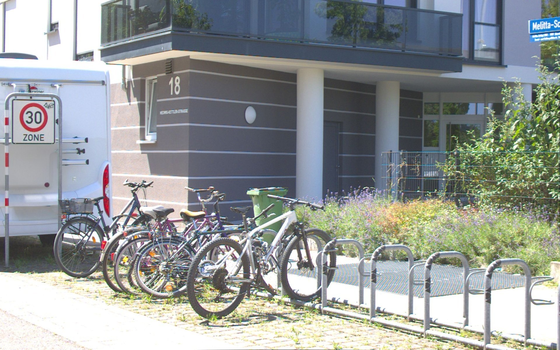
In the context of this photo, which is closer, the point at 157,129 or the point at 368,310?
the point at 368,310

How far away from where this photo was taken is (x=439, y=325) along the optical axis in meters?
8.40

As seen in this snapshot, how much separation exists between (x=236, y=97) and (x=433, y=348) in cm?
1306

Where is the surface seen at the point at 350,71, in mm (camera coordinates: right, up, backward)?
(1617, 2230, -22374)

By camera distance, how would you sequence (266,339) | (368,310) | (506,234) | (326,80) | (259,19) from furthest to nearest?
1. (259,19)
2. (326,80)
3. (506,234)
4. (368,310)
5. (266,339)

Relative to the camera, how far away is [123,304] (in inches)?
385

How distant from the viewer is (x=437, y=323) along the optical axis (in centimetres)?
796

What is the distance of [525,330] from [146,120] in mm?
13805

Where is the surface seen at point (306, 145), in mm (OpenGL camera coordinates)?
(604, 547, -20972)

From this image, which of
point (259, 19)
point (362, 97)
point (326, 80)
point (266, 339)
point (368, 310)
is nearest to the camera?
point (266, 339)

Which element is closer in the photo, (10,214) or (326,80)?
(10,214)

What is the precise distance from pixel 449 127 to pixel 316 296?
18046mm

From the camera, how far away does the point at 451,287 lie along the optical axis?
1060cm

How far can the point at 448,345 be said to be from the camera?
24.5 ft

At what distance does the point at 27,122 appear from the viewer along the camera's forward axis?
1302cm

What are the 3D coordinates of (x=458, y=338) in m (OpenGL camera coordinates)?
(1.40, -1.29, -7.76)

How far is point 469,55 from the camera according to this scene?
70.7 ft

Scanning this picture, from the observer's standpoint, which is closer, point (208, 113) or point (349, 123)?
point (208, 113)

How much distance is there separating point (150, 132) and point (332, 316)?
501 inches

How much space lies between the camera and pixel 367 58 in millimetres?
20191

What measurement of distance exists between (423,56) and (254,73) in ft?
11.8

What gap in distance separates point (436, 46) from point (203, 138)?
552 cm

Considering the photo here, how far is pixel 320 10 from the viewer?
20700 millimetres
